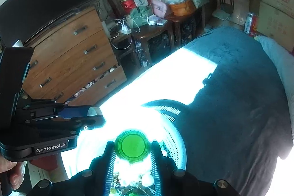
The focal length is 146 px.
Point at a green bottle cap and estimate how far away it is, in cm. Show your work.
Pixel: (132, 146)
Edges: (121, 134), (143, 159)
Size in pixels = √((143 - 121)² + (159 - 134)²) = 33 px
Actual size ≈ 2.6 cm
Depth = focal length × actual size / size in pixels = 146 × 2.6 / 33 = 11.5 cm
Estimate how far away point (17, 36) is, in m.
0.770
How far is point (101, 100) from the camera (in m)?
1.396
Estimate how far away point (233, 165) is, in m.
0.394
